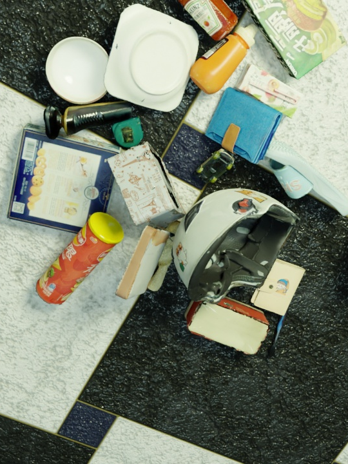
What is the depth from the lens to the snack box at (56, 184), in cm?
112.1
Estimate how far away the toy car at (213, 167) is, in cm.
113.9
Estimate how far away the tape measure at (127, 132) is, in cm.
111.6
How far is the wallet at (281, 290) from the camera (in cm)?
128.0
